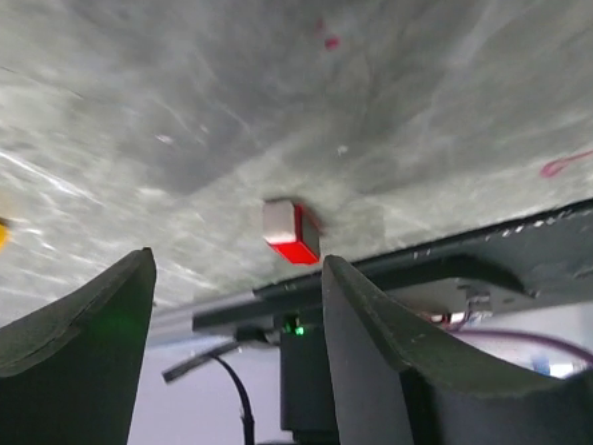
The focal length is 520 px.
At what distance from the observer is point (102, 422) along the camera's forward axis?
0.102m

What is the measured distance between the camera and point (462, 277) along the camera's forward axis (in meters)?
0.225

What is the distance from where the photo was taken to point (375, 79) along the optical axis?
10.5 cm

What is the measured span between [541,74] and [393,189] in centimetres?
5.9

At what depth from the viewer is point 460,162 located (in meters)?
0.142

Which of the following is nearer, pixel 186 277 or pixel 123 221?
pixel 123 221

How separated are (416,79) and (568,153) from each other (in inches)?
2.22

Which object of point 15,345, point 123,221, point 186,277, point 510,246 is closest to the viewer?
point 15,345

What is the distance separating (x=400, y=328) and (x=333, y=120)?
50mm

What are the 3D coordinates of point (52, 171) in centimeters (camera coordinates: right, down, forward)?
(-6.9, -1.4, 14.2)

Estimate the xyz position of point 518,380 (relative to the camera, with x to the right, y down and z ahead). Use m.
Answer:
(0.026, 0.019, 0.064)

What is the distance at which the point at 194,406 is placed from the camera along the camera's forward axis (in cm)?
55.2

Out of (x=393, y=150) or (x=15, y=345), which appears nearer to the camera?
(x=15, y=345)

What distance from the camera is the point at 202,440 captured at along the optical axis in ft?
1.795

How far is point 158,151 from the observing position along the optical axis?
13.2 centimetres

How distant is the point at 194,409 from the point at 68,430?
1.637ft

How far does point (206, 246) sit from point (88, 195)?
2.40 inches

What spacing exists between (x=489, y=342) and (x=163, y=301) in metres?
0.223

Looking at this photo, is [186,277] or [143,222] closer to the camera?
[143,222]

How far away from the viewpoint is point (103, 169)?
0.463 ft

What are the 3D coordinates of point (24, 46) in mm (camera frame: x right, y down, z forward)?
(-50, -33, 92)

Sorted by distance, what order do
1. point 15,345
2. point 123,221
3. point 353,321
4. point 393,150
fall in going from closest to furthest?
point 15,345
point 353,321
point 393,150
point 123,221

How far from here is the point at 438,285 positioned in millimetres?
238
